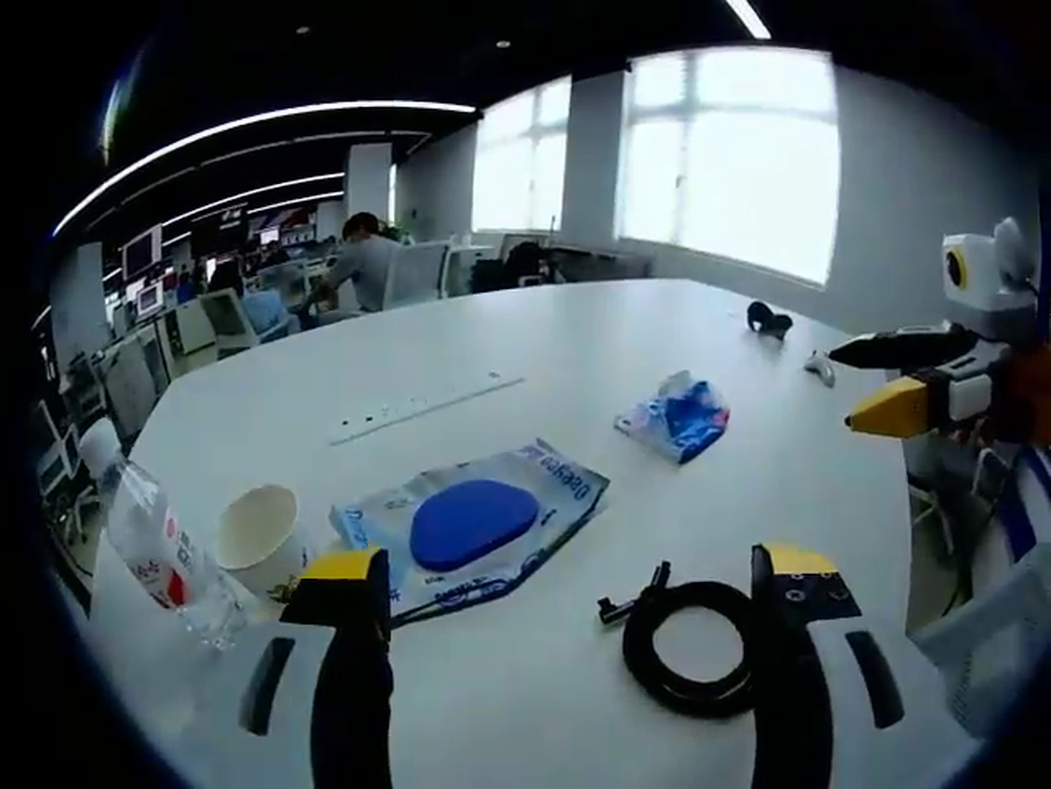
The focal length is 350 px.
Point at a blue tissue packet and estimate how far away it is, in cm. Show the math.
Position in the image: (674, 413)
Opposite edges: (656, 395), (699, 454)
Apparent span = √((699 − 656)² + (454 − 395)²) = 73 px
Real span ≈ 8.2 cm
Distance from the camera = focal length × real span / apparent span = 350 × 8.2 / 73 = 39.3 cm
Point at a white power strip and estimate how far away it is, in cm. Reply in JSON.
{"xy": [429, 405], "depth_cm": 43.3}
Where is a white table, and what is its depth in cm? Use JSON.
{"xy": [542, 337], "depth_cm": 68.7}
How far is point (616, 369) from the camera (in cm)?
57.1
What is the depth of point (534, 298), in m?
1.008
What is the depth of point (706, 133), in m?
1.757
